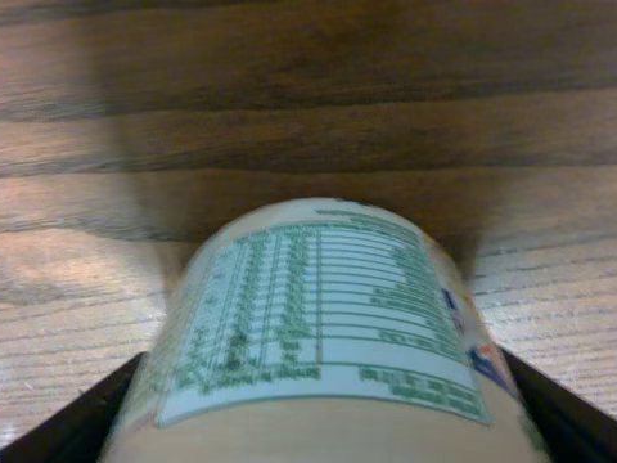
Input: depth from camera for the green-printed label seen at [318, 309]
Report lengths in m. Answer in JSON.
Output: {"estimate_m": 0.06}
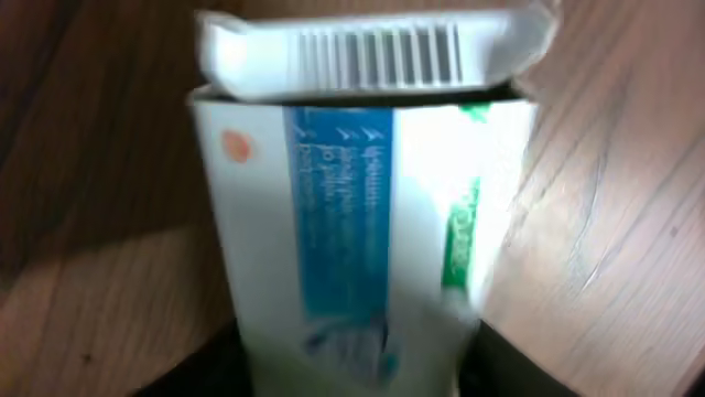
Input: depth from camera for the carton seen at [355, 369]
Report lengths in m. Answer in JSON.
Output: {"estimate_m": 0.06}
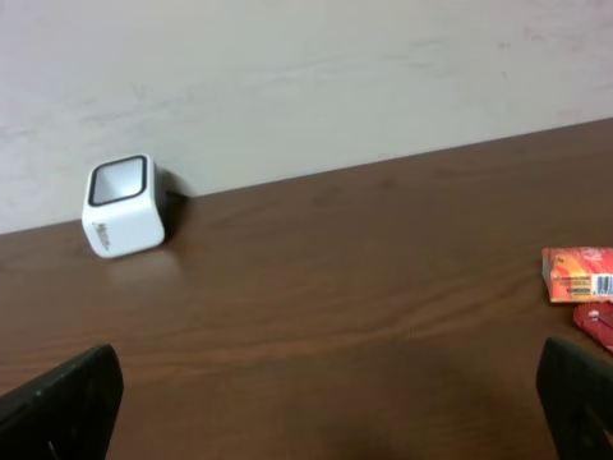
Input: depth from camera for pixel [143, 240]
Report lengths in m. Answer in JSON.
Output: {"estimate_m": 0.50}
